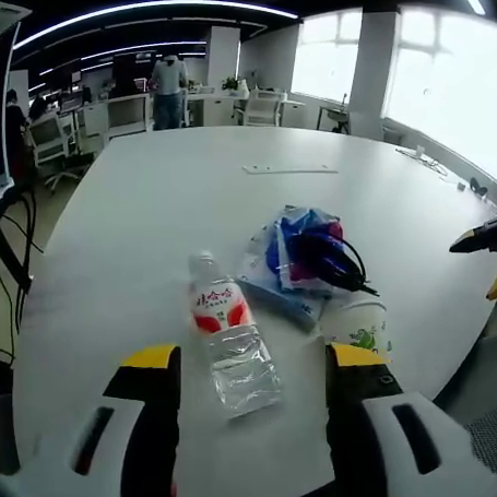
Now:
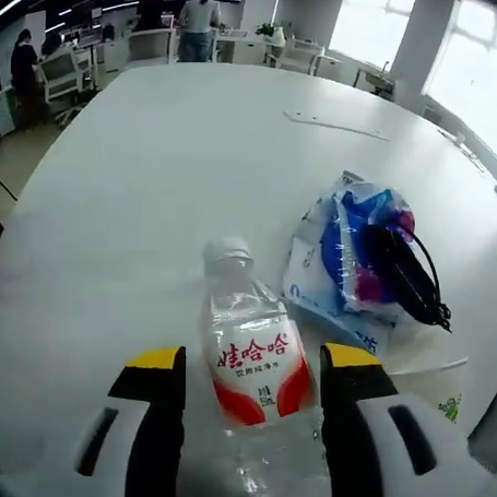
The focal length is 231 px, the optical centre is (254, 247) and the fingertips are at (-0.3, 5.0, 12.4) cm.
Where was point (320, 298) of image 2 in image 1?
[265, 284]
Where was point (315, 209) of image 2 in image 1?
[260, 233]
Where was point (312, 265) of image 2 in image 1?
[258, 266]
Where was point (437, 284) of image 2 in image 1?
[362, 265]
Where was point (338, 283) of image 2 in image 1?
[277, 274]
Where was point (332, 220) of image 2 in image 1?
[274, 238]
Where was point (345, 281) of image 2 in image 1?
[281, 272]
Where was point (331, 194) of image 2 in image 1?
[273, 222]
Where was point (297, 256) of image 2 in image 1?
[247, 262]
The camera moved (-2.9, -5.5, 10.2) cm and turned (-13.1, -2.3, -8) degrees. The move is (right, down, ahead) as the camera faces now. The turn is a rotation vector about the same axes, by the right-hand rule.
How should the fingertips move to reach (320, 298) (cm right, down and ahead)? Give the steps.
In image 1: (265, 284)
Lens distortion: small
Without the rotation = (265, 284) rotated by (13.1, 2.3, 8) degrees = (273, 233)
Disparity in y = 233 − 298 = -65 px
Pixels from centre = 233 − 247 = -14 px
Depth = (focal length × move down − pixels from centre × move ahead) / disparity = (231 × (-5.5) − (-14) × 10.2) / (-65) = (-1270.5 − (-142.8)) / (-65) = -1127.7 / (-65) = 17.3 cm
Right of the camera ≈ 5.3 cm
Down from the camera ≈ 4.1 cm
From the fingertips = (right, down, depth) − fingertips = (5.3, 4.1, 17.3) − (-0.3, 5.0, 12.4) = (5.6, -0.9, 4.9) cm
Between the fingers? no
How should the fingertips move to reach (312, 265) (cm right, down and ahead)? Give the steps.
In image 1: (258, 266)
Lens distortion: small
Without the rotation = (258, 266) rotated by (13.1, 2.3, 8) degrees = (268, 214)
Disparity in y = 214 − 265 = -51 px
Pixels from centre = 214 − 247 = -33 px
Depth = (focal length × move down − pixels from centre × move ahead) / disparity = (231 × (-5.5) − (-33) × 10.2) / (-51) = (-1270.5 − (-336.6)) / (-51) = -933.9 / (-51) = 18.3 cm
Right of the camera ≈ 4.8 cm
Down from the camera ≈ 1.5 cm
From the fingertips = (right, down, depth) − fingertips = (4.8, 1.5, 18.3) − (-0.3, 5.0, 12.4) = (5.1, -3.5, 5.9) cm
Between the fingers? no
